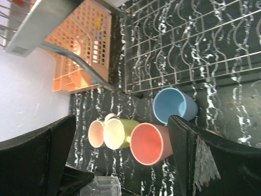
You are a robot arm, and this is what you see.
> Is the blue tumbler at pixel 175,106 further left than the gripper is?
no
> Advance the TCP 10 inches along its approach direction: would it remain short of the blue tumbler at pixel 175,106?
no
